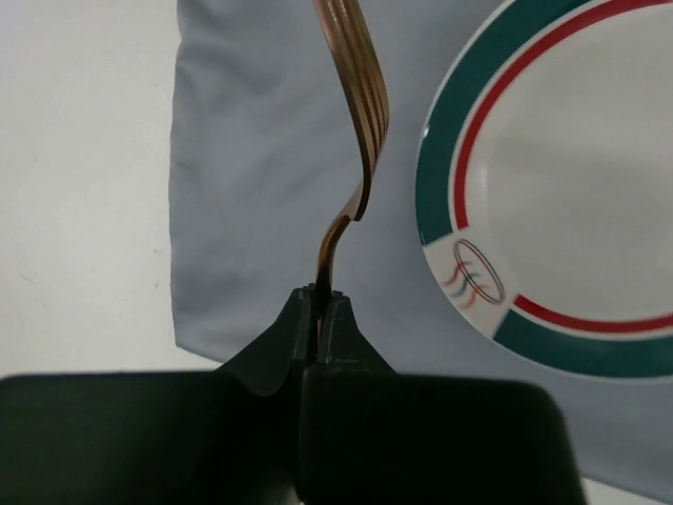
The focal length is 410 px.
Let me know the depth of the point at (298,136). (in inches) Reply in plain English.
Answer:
Relative to the camera, the point at (298,136) sits at a depth of 9.0 inches.
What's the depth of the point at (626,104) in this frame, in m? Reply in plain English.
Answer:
Seen from the camera, the point at (626,104) lies at a depth of 0.186 metres.
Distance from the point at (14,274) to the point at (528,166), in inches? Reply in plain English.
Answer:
The segment joining the point at (528,166) and the point at (14,274) has a length of 14.5 inches.
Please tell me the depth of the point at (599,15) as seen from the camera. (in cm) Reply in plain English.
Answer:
In camera coordinates, the point at (599,15) has a depth of 17.5 centimetres.
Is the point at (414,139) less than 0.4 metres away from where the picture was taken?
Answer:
yes
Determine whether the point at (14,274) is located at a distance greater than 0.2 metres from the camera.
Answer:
yes
